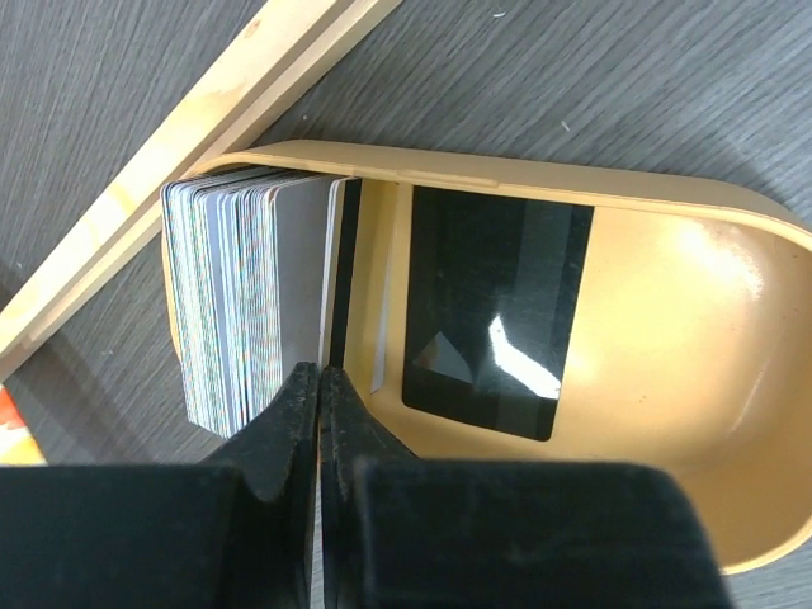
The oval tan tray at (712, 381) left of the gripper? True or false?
False
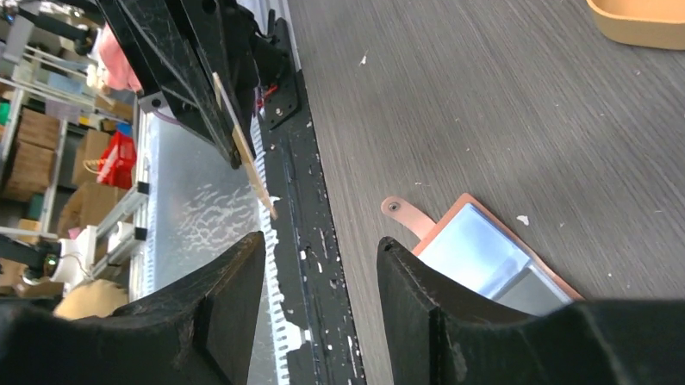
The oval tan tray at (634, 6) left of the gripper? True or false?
False
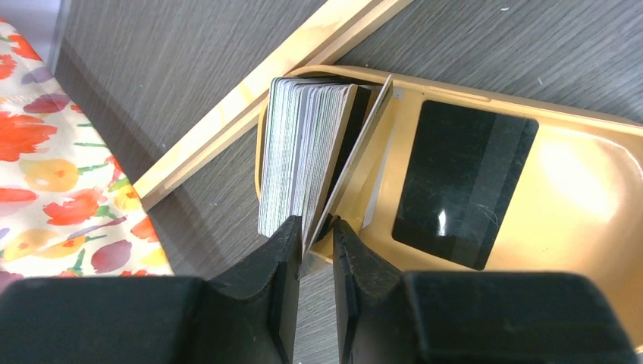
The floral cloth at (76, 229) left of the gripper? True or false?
True
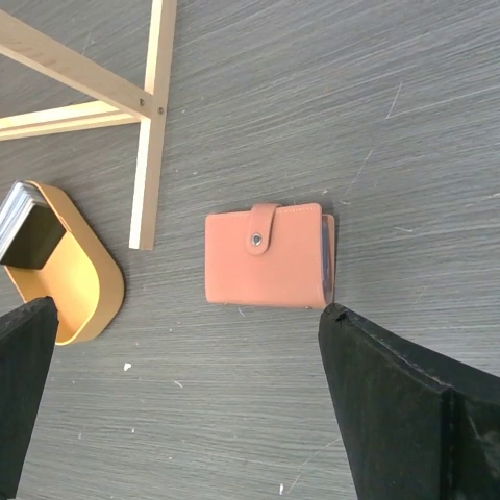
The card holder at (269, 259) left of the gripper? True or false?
False
